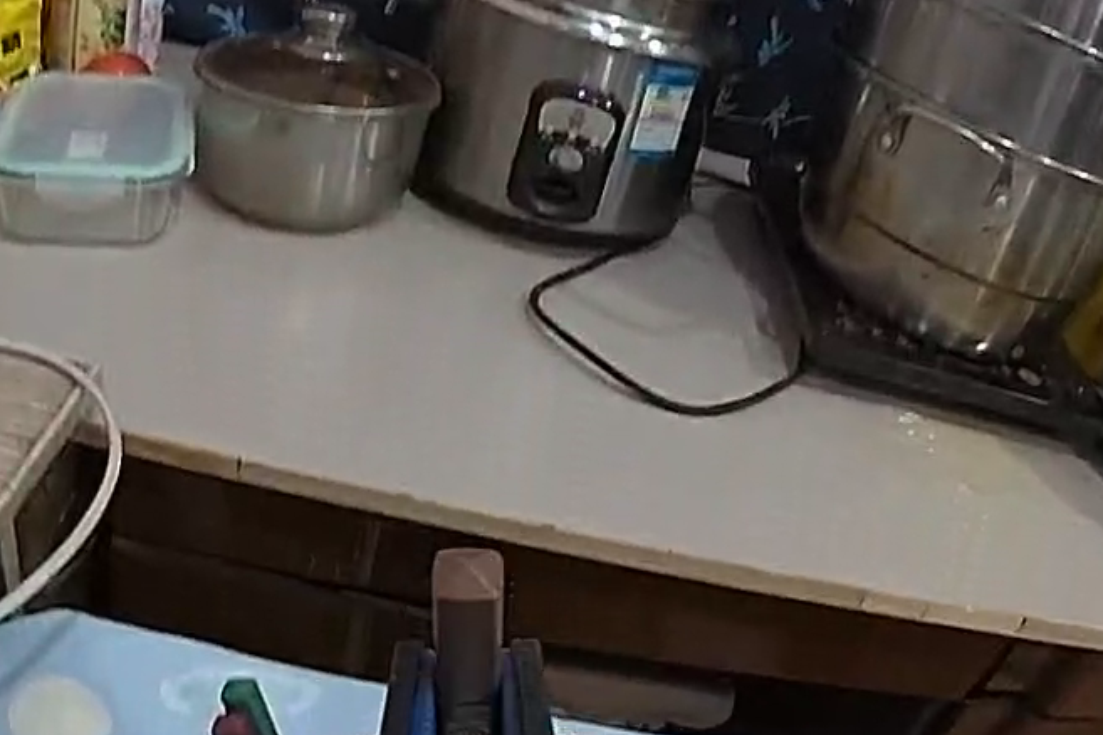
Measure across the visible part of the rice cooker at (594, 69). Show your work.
True size ≈ 22.1 cm
Edges: (434, 33), (713, 97)
Apparent size = √((713 - 434)² + (97 - 33)²) = 286 px
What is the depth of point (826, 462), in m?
0.651
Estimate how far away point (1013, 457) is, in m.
0.710
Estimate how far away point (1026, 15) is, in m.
0.575
